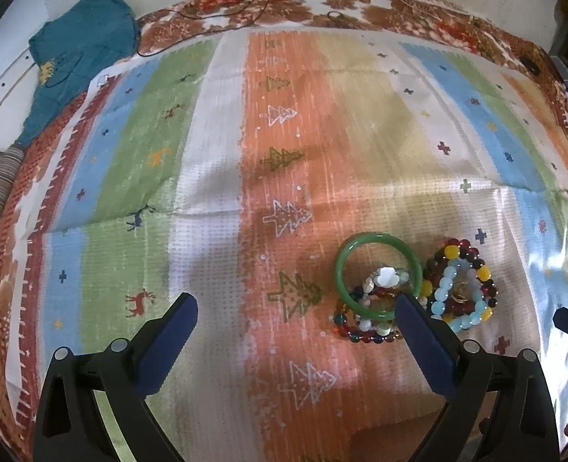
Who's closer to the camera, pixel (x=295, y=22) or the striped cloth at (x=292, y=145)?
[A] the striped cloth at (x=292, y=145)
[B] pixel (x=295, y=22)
[A] the striped cloth at (x=292, y=145)
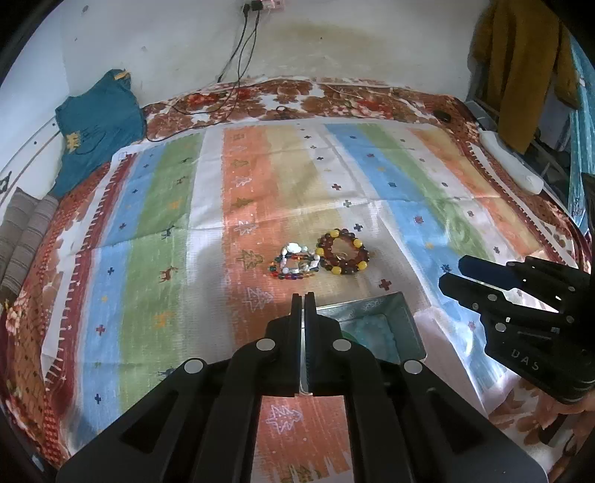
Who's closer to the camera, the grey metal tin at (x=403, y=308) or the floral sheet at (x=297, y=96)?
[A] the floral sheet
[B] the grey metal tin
[B] the grey metal tin
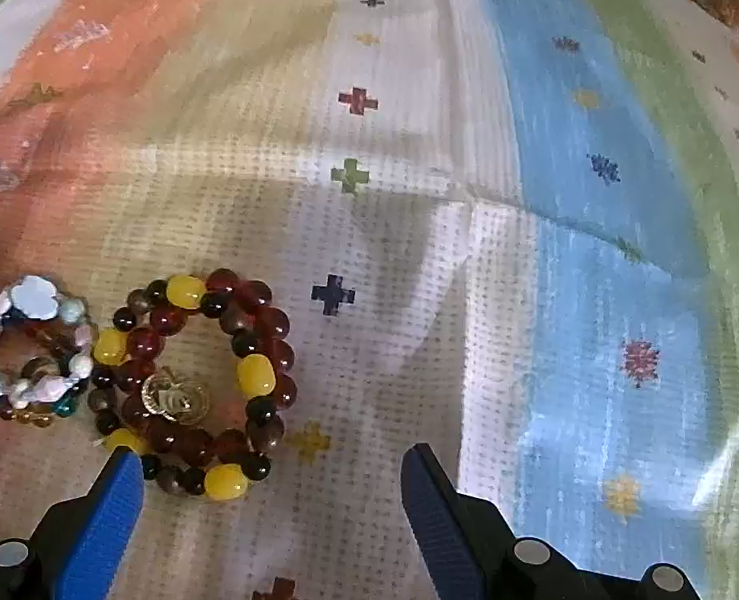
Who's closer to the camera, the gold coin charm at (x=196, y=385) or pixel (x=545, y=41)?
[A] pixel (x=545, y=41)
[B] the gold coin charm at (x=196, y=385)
[B] the gold coin charm at (x=196, y=385)
